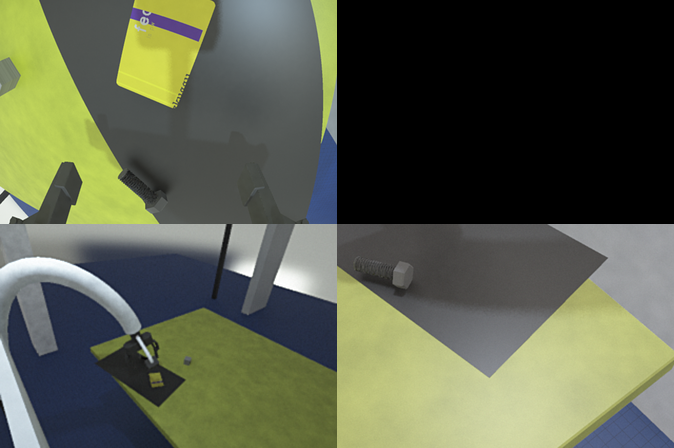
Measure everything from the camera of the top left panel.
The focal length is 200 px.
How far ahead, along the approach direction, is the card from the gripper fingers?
~6 centimetres
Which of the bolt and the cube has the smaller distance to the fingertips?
The bolt
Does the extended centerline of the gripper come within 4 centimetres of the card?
No
